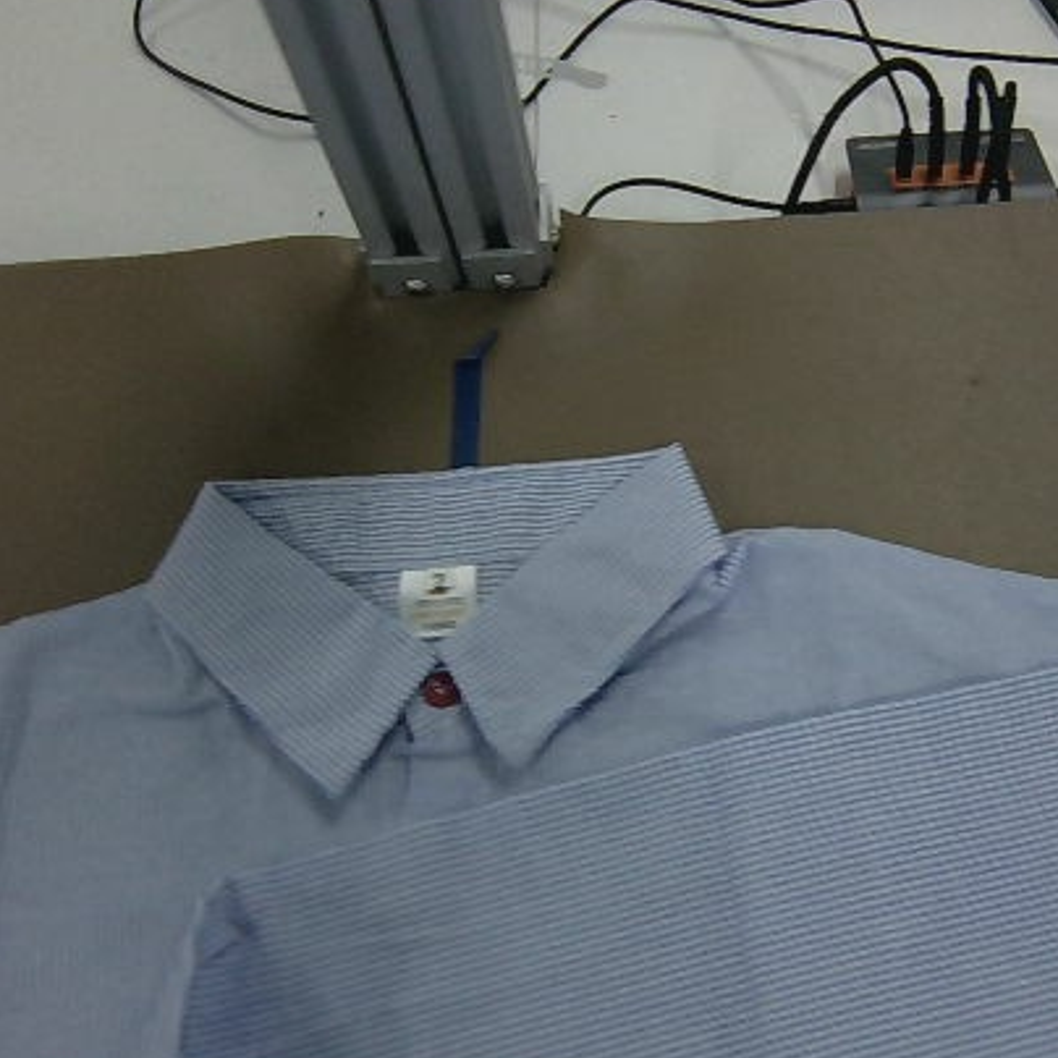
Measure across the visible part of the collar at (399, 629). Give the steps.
True size ≈ 16.0 cm
Endpoints: (188, 646), (669, 609)
Size in the image = √((669 − 188)² + (646 − 609)²) = 482 px
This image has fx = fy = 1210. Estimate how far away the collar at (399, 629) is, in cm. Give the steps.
Distance from the camera = focal length × true size ÷ size in the image = 1210 × 16.0 ÷ 482 = 40.2 cm
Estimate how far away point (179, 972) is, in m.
0.361
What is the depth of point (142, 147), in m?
0.630
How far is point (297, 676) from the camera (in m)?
0.397
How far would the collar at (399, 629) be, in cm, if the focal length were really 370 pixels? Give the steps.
Distance from the camera = focal length × true size ÷ size in the image = 370 × 16.0 ÷ 482 = 12.3 cm
